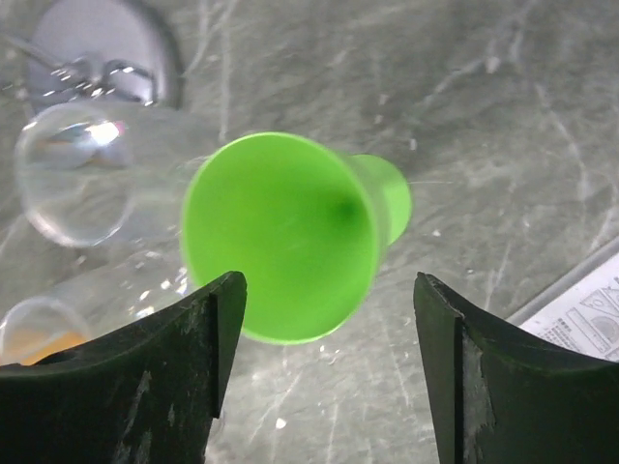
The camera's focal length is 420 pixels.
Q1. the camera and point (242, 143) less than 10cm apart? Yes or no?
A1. no

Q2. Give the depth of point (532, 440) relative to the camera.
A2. 5.9cm

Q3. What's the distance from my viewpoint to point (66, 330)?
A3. 19.8cm

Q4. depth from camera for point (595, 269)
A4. 26.8cm

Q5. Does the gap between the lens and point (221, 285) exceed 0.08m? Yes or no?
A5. yes

